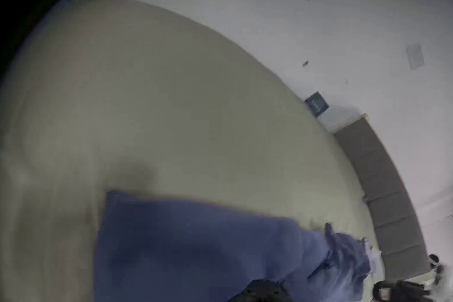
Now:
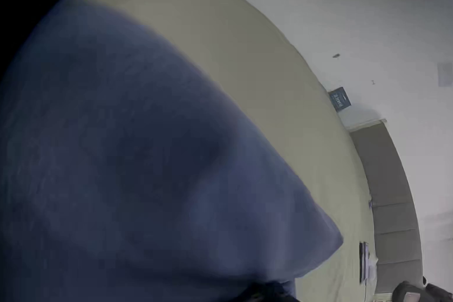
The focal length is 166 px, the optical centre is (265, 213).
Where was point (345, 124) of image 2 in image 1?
[327, 127]
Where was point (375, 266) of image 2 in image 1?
[380, 257]
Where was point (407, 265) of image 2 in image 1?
[410, 251]
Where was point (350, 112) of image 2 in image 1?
[330, 114]
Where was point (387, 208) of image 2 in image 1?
[381, 200]
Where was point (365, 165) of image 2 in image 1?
[353, 162]
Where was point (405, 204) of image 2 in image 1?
[398, 192]
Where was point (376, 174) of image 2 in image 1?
[365, 169]
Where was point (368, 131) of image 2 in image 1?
[351, 128]
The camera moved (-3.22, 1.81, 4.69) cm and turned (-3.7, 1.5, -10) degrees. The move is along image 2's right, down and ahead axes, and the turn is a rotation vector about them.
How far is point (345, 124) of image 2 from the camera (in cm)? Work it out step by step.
Same point in image 1: (327, 127)
Lens distortion: too large to triangulate
Depth ≈ 110.0 cm
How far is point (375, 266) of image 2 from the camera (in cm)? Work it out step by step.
Same point in image 1: (380, 257)
Lens distortion: too large to triangulate
Depth ≈ 70.7 cm
